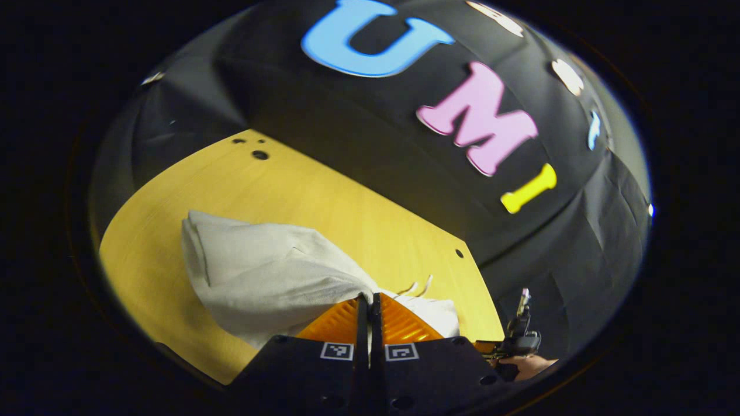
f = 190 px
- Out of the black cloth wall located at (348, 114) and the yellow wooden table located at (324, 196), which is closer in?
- the black cloth wall
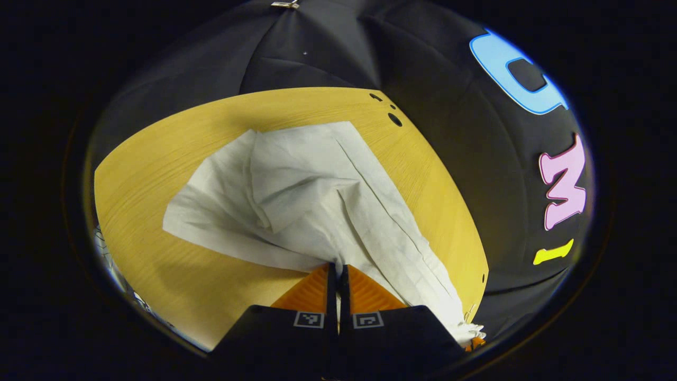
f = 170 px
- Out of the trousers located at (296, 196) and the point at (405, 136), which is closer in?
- the trousers located at (296, 196)
